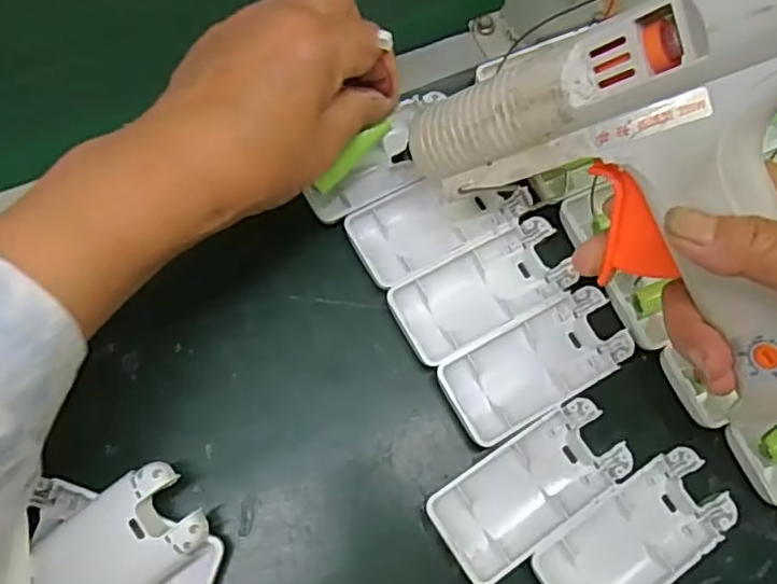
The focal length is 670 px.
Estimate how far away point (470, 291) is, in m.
0.34
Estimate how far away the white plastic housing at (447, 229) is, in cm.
35.3
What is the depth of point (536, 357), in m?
0.32
